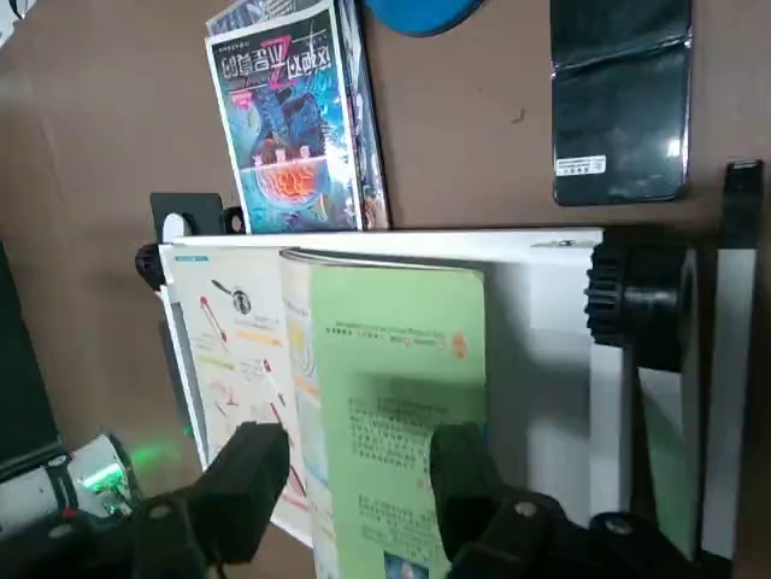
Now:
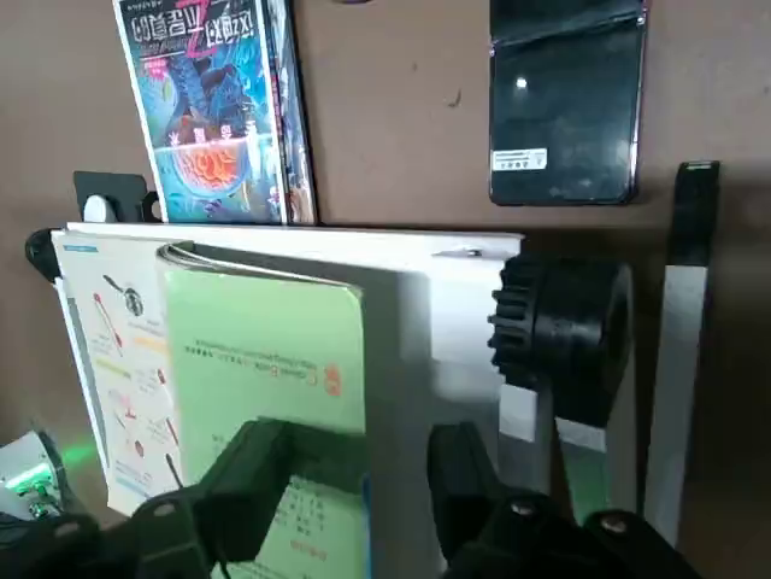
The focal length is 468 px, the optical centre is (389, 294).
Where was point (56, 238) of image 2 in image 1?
[163, 251]
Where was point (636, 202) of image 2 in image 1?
[688, 197]
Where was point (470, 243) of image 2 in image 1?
[561, 235]
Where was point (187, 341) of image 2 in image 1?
[328, 324]
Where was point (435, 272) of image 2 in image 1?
[534, 259]
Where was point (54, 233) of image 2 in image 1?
[161, 247]
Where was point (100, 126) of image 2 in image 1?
[177, 151]
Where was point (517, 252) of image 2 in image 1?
[601, 241]
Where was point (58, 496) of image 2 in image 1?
[128, 494]
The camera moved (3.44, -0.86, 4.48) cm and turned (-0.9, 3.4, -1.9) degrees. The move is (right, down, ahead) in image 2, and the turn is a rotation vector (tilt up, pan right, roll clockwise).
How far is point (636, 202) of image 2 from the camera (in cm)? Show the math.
In image 1: (688, 197)
Lens distortion: small
With the camera's turn undone = (688, 197) rotated by (0.9, -3.4, 1.9) degrees = (654, 202)
Shift in x = 654 - 636 = 18 px
Pixels from centre = 654 - 389 = 265 px
Depth = (focal length * move right - pixels from centre * move ahead) / shift = (468 * 3.44 - 265 * 4.48) / 18 = (1609.92 - 1187.2) / 18 = 422.72 / 18 = 23.5 cm
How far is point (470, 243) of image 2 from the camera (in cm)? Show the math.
In image 1: (561, 235)
Lens distortion: small
With the camera's turn undone = (561, 235) rotated by (0.9, -3.4, 1.9) degrees = (532, 234)
Shift in x = 532 - 470 = 62 px
Pixels from centre = 532 - 389 = 143 px
Depth = (focal length * move right - pixels from centre * move ahead) / shift = (468 * 3.44 - 143 * 4.48) / 62 = (1609.92 - 640.64) / 62 = 969.28 / 62 = 15.6 cm
